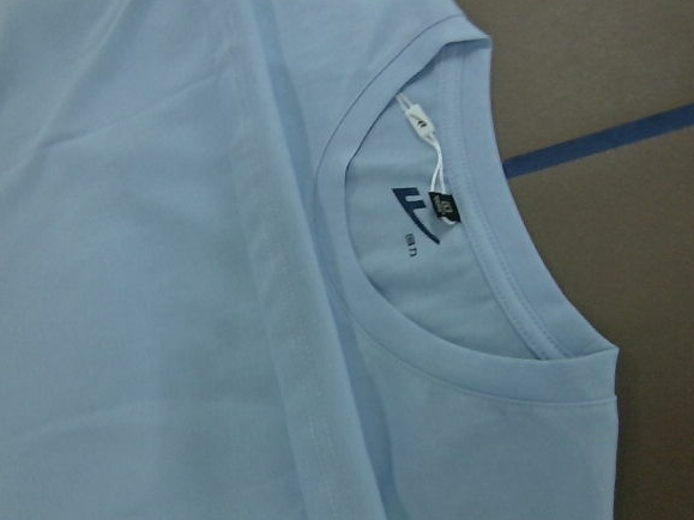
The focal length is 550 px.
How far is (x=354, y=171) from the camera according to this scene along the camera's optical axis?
285mm

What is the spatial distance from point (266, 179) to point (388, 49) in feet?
0.312

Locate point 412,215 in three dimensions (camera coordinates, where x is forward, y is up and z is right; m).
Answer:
(0.268, 0.022, 0.032)

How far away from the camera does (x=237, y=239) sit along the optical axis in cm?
29.4

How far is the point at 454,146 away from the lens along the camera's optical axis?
0.269 metres

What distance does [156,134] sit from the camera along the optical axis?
333 mm

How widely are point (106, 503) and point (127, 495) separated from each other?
0.042 ft

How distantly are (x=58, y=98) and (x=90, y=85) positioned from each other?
0.026 metres

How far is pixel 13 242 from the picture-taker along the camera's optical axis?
34.4 centimetres

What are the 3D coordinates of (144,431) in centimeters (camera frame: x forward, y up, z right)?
(28.0, -8.7, -10.2)

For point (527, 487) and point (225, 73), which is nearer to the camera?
point (527, 487)

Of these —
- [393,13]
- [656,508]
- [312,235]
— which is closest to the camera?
[656,508]

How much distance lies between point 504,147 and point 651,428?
0.134 meters

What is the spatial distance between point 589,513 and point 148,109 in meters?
0.314

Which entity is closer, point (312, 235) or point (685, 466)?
point (685, 466)

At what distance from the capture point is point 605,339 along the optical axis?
0.739 feet

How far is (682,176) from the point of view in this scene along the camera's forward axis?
23.2 centimetres

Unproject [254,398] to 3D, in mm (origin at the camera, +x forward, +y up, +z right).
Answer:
(266, -66, -44)

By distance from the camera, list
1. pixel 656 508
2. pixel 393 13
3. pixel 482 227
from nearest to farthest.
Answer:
1. pixel 656 508
2. pixel 482 227
3. pixel 393 13

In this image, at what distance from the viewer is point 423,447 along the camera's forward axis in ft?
0.771

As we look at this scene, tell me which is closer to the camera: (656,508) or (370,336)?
(656,508)

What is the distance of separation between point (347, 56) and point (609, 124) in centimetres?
14.0

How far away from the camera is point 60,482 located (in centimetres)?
28.7
